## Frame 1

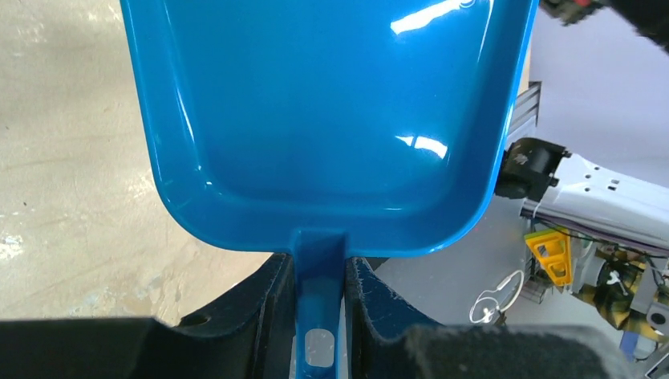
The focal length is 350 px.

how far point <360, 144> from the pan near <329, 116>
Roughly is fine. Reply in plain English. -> 15 millimeters or so.
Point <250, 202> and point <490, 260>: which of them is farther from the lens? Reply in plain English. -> It's point <490, 260>.
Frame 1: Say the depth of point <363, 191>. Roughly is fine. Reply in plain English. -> About 136 millimeters.
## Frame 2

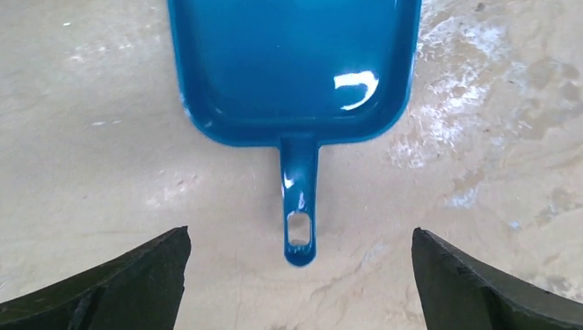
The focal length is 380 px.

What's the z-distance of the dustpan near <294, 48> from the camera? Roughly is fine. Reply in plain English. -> Depth: 201 millimeters.
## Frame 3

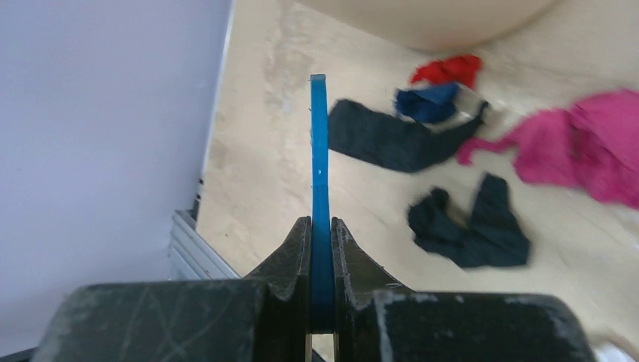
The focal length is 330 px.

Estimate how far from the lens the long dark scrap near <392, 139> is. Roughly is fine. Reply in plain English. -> Around 292 millimeters.
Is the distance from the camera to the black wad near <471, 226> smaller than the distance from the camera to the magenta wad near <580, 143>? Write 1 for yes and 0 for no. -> 0
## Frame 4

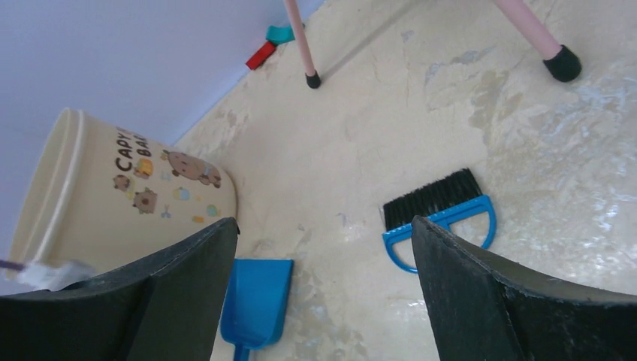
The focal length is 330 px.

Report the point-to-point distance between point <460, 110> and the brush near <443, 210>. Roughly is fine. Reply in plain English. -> roughly 102 millimeters
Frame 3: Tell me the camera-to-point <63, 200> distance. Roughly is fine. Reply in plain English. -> I'd say 465 millimeters.
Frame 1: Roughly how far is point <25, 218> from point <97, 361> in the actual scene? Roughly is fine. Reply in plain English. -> 284 millimeters or so.
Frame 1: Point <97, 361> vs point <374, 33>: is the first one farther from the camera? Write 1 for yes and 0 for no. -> 0
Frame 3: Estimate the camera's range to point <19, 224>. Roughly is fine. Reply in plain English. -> Roughly 439 millimeters.
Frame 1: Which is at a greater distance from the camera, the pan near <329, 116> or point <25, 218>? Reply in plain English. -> Point <25, 218>, it's more distant.
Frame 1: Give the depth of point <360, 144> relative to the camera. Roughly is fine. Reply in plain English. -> Looks like 130 millimeters.
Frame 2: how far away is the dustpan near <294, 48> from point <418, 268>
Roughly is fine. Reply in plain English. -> Approximately 128 millimeters.
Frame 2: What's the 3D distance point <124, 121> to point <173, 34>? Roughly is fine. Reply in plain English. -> Roughly 56 millimeters in a straight line.
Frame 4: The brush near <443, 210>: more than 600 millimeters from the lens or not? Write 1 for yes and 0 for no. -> 0
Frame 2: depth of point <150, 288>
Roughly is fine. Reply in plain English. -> That's 114 millimeters.
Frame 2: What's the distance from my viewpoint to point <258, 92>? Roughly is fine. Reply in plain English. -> 210 millimeters, roughly.
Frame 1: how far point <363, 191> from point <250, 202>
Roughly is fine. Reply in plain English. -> It comes to 46 millimeters.
